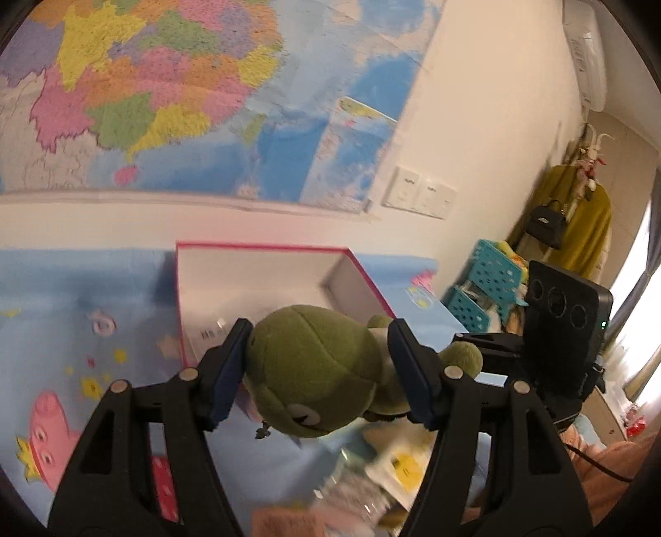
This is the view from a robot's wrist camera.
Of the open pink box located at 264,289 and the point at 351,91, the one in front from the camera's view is the point at 351,91.
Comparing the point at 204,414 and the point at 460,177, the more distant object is the point at 460,177.
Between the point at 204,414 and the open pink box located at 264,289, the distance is 361 millimetres.
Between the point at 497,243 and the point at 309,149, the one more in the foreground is the point at 309,149.
